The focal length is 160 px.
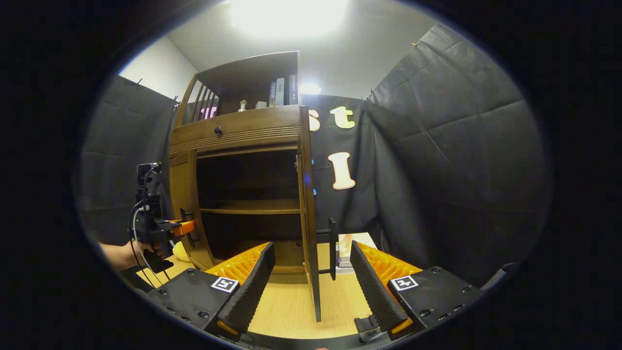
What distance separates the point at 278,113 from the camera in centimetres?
46.5

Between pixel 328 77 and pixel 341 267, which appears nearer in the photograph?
pixel 341 267

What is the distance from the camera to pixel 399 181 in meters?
0.909

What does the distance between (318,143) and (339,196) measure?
1.665 ft

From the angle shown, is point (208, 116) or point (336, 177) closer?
point (208, 116)

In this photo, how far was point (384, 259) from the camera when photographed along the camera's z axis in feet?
0.319

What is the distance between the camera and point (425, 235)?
62.8 centimetres

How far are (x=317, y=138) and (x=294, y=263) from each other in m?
1.023

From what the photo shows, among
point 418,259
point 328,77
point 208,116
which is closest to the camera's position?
point 418,259

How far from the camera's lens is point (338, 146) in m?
1.237

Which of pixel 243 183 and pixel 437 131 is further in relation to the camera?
pixel 243 183

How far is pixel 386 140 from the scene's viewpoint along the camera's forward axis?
1028 mm

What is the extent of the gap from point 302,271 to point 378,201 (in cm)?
86.7

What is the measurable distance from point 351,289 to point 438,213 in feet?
1.808

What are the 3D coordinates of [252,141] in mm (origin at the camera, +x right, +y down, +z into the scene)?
(-188, -133, 453)

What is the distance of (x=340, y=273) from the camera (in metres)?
0.558

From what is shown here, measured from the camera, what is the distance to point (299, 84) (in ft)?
1.612

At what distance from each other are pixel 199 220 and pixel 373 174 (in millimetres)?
1213

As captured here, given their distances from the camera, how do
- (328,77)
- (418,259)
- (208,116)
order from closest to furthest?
(418,259) < (208,116) < (328,77)

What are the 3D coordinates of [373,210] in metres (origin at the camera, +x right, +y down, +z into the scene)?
(0.500, 0.290, 1.181)

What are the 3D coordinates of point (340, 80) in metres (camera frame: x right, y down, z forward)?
(0.323, -1.260, 1.427)

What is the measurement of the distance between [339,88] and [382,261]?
1804 mm

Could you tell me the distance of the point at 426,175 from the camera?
0.631m
